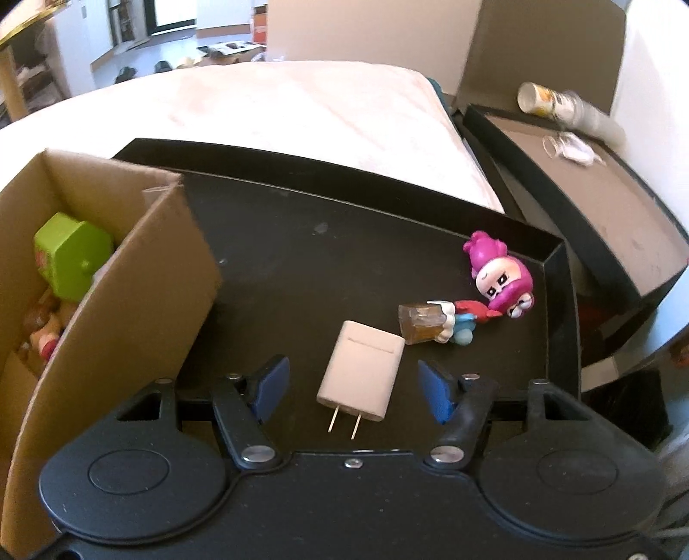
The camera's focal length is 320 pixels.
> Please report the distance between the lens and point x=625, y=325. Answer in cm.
Maybe 45.2 centimeters.
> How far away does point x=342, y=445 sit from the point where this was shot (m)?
0.158 meters.
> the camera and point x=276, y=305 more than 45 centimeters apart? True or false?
False.
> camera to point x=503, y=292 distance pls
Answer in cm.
Close to 18.6 centimeters.
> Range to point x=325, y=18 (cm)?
Approximately 99.2 centimeters.
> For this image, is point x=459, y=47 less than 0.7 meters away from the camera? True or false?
False.
